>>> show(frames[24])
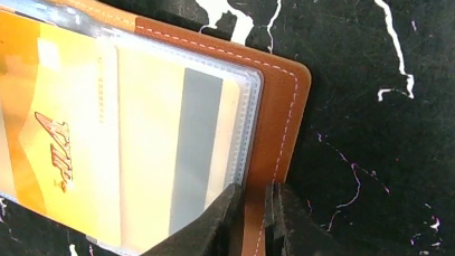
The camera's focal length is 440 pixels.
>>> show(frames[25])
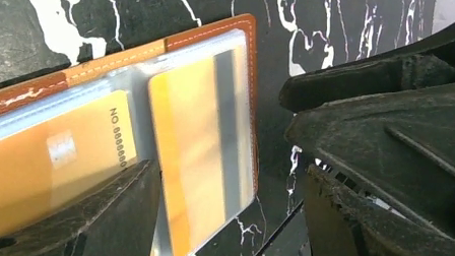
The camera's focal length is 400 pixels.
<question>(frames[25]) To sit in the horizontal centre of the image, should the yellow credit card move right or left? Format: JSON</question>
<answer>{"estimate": "right"}</answer>
